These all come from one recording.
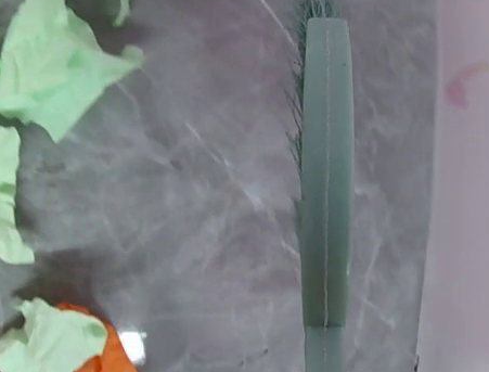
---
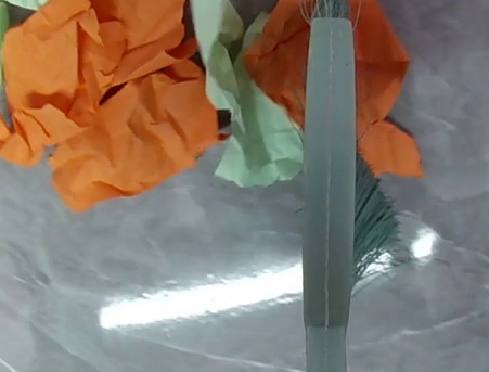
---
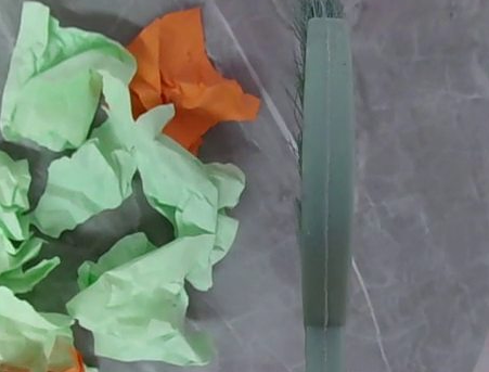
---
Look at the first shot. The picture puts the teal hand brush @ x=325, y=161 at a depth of 8 cm.
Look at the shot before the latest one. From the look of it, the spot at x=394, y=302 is 21 cm from the camera.
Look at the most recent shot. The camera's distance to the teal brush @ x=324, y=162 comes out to 8 cm.
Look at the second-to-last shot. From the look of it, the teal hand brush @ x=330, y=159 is 8 cm from the camera.
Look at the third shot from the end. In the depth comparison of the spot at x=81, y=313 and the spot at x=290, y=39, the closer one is the spot at x=81, y=313.
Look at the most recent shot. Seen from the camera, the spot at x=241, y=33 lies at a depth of 25 cm.
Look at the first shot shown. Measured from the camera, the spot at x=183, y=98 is 27 cm away.
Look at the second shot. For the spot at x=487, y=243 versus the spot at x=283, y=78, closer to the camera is the spot at x=283, y=78.
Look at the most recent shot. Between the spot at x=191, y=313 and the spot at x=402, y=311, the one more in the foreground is the spot at x=191, y=313.
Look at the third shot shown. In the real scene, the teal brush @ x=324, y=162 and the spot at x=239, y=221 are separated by 18 cm, point to point.
